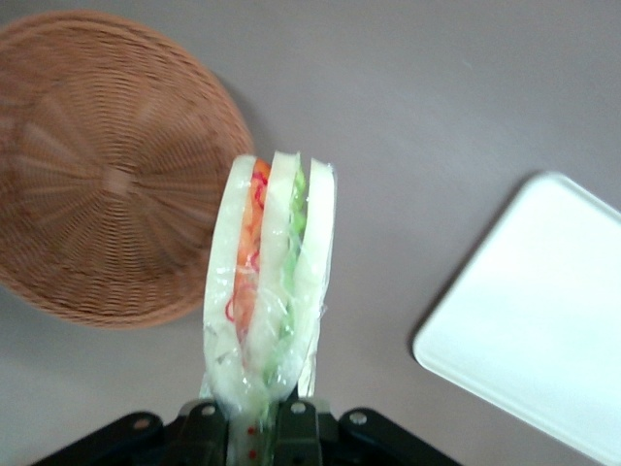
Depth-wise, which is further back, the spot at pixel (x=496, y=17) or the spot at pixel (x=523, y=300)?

spot at pixel (x=523, y=300)

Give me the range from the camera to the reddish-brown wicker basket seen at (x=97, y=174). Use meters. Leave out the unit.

0.377

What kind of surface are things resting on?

They're on a plain, smooth grey surface.

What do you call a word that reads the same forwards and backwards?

A palindrome.

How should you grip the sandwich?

Gently, without squashing it.

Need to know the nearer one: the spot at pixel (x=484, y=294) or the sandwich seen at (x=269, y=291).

sandwich seen at (x=269, y=291)

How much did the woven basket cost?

I can't tell its price from a photo.

